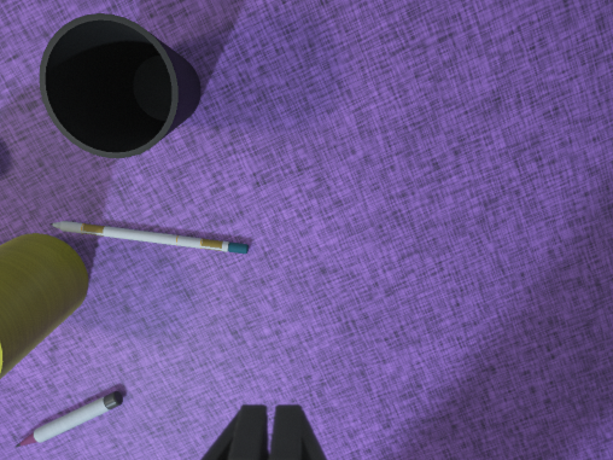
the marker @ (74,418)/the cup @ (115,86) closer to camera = The cup
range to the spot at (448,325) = 40.5 cm
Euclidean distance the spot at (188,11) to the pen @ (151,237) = 15.8 cm
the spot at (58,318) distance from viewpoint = 35.8 cm
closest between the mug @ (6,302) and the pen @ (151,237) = The mug
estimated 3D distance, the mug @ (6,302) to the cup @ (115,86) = 14.8 cm
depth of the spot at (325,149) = 37.1 cm
